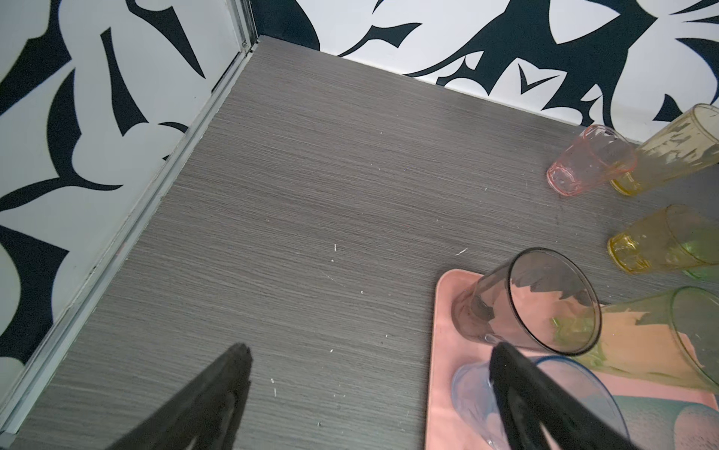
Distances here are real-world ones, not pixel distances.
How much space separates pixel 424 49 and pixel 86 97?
1.736 ft

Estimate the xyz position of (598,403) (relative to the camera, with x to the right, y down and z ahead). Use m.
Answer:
(0.176, 0.135, 0.192)

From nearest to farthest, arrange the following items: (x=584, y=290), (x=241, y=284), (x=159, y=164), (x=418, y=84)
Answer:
(x=584, y=290)
(x=241, y=284)
(x=159, y=164)
(x=418, y=84)

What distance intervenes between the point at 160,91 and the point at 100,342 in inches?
12.89

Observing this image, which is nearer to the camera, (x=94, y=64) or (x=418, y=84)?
(x=94, y=64)

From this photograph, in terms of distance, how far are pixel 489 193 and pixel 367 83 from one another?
30.5 centimetres

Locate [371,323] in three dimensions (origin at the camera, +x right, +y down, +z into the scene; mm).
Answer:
(4, 128, 317)

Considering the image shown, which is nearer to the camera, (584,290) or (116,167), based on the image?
(584,290)

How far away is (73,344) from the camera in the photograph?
26.8 centimetres

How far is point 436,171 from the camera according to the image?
43.3 centimetres

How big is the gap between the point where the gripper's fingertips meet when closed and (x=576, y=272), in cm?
23.1

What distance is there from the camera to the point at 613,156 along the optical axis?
1.366 feet

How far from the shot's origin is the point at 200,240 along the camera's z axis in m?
0.330

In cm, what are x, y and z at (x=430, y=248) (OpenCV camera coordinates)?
(9.2, 4.7, 37.2)

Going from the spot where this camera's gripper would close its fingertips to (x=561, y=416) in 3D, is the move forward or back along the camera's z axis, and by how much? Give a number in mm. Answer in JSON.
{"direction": "back", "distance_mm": 35}

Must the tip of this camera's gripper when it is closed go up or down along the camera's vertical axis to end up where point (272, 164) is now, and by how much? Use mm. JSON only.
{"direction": "up", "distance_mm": 124}

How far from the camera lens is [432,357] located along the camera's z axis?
12.00 inches

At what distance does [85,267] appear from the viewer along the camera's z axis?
13.05 inches

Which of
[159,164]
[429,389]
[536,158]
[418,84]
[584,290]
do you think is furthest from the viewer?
[418,84]

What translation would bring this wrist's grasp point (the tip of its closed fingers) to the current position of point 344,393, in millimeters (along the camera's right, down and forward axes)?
(-27, 137, 188)

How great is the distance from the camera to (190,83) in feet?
1.442

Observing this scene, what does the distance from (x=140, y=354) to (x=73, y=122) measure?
0.840 feet

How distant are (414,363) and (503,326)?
0.130 meters

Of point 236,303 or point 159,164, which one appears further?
point 159,164

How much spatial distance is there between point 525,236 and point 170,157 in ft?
1.991

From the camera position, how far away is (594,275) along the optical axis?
1.294 ft

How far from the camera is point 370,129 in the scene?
0.450 metres
